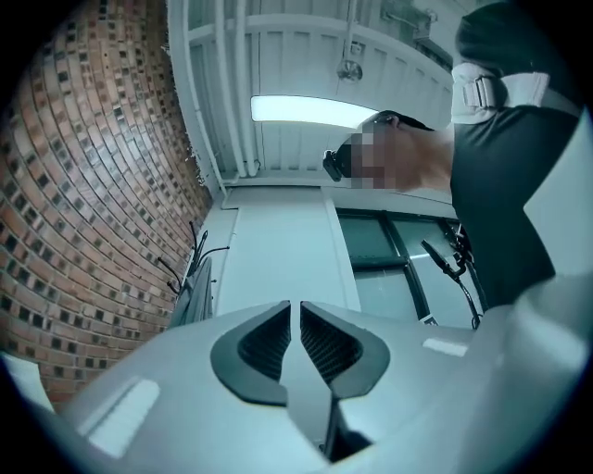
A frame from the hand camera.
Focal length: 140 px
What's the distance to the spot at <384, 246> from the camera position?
1.789 metres.
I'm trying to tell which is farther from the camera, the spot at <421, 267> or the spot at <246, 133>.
The spot at <421, 267>.
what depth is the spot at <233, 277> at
1.012 metres.
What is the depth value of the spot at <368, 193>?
1.879 metres.
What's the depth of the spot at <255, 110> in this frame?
0.829 metres.
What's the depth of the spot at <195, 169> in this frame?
1.102 metres.
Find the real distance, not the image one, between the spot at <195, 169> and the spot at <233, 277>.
1.073 metres.
